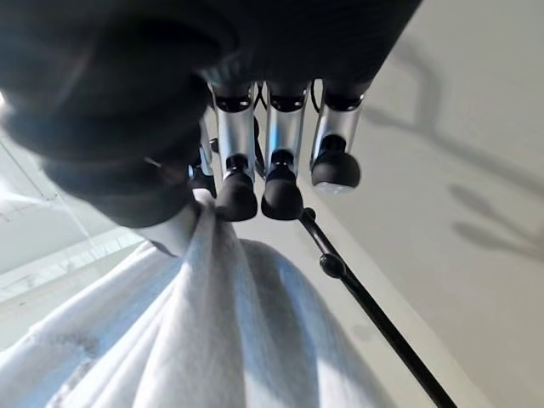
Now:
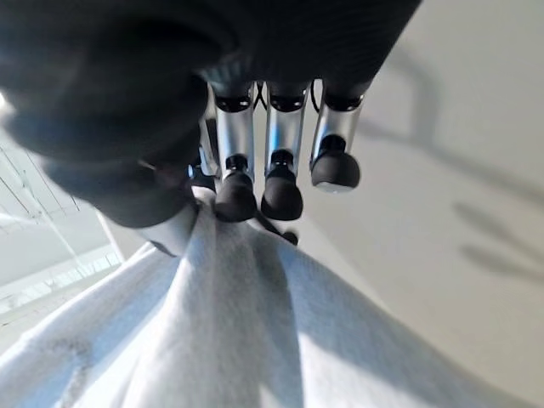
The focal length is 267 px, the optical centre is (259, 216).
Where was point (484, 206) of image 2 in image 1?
[477, 188]
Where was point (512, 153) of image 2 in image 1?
[502, 141]
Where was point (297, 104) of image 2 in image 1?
on the gripper
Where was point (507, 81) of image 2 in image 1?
[500, 78]
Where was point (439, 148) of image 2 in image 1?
[439, 136]
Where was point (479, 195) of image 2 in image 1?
[473, 178]
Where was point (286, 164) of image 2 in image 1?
on the gripper
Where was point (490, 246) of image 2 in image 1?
[481, 223]
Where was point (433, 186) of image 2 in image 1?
[433, 170]
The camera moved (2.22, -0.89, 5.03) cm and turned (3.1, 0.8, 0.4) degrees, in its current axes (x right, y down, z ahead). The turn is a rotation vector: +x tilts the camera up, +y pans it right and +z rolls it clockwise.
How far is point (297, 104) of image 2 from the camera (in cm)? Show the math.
Same point in image 1: it moves with the camera, so can't triangulate
Depth by eye ≈ 12.3 cm
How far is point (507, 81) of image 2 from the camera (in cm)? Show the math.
Same point in image 1: (500, 78)
Lens distortion: small
Corrected for the turn = (500, 78) rotated by (-3.1, -0.8, -0.4) degrees = (486, 96)
Parallax in x = 486 - 507 = -21 px
Pixels from centre = 486 - 259 = 227 px
Depth = (focal length * move right - pixels from centre * move ahead) / parallax = (267 * 2.22 - 227 * 5.03) / (-21) = (592.74 - 1141.81) / (-21) = -549.07 / (-21) = 26.1 cm
